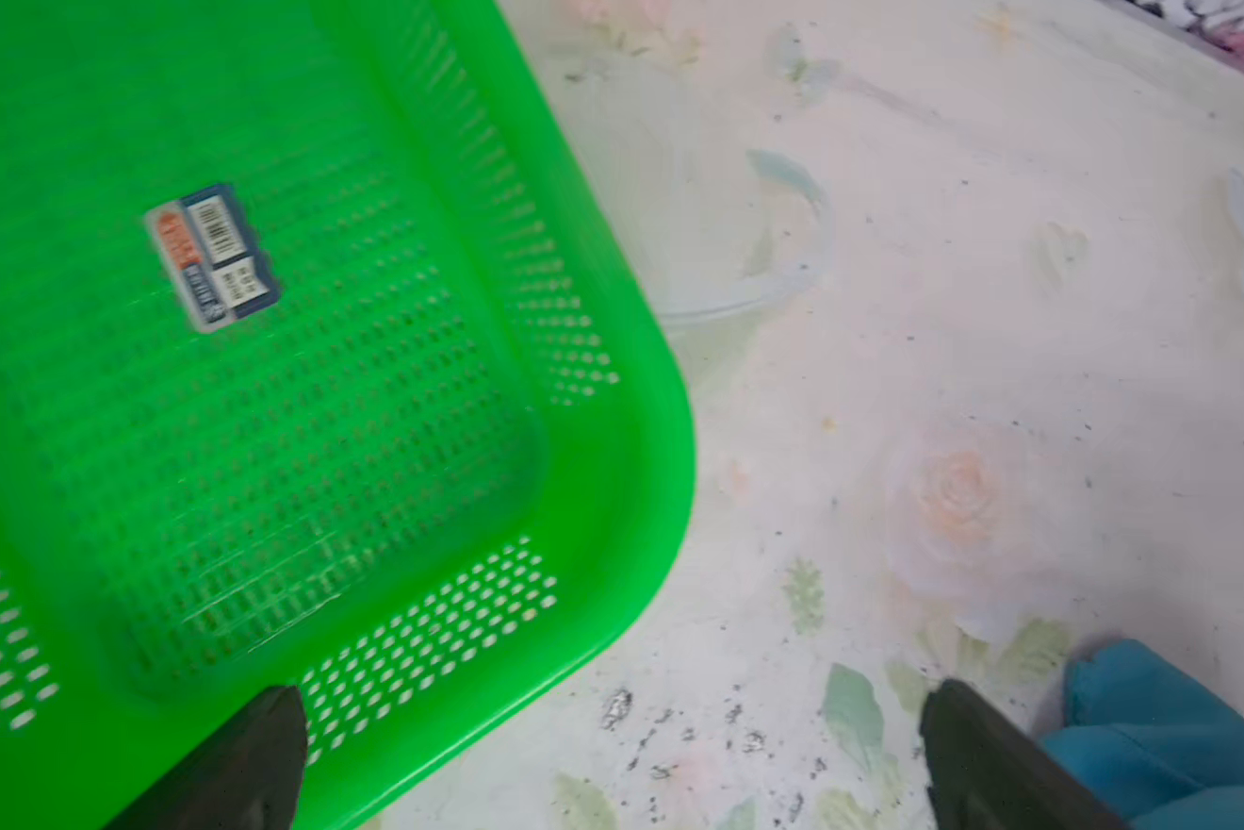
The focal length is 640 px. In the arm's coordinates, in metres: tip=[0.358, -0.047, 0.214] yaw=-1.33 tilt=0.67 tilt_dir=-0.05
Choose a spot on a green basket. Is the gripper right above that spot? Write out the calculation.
Green basket: at (646, 484)
Going straight down, the gripper lands at: (522, 579)
Error right in the image ≈ 0.038 m
Error up in the image ≈ 0.032 m
Image right, in the arm's axes = (cos(yaw), sin(yaw)) = (cos(-1.33), sin(-1.33)) = (0.238, -0.971)
Image up, in the arm's axes = (-sin(yaw), cos(yaw)) = (0.971, 0.238)
Move = error right · image right + error up · image up = 0.038 · (0.238, -0.971) + 0.032 · (0.971, 0.238) = (0.040, -0.029) m
Goal = tip + move = (0.358, -0.047) + (0.040, -0.029) = (0.398, -0.076) m
Length of the move = √(0.040² + (-0.029)²) = 0.049 m
Lined up (within 0.02 m)? 0.049 ≥ 0.02, so no
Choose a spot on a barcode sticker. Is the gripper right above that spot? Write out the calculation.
Barcode sticker: at (213, 257)
Going straight down, the gripper lands at: (522, 579)
Error right in the image ≈ -0.131 m
Error up in the image ≈ 0.123 m
Image right, in the arm's axes = (cos(yaw), sin(yaw)) = (cos(-1.33), sin(-1.33)) = (0.238, -0.971)
Image up, in the arm's axes = (-sin(yaw), cos(yaw)) = (0.971, 0.238)
Move = error right · image right + error up · image up = -0.131 · (0.238, -0.971) + 0.123 · (0.971, 0.238) = (0.088, 0.156) m
Goal = tip + move = (0.358, -0.047) + (0.088, 0.156) = (0.446, 0.109) m
Length of the move = √(0.088² + 0.156²) = 0.179 m
Lined up (within 0.02 m)? 0.179 ≥ 0.02, so no
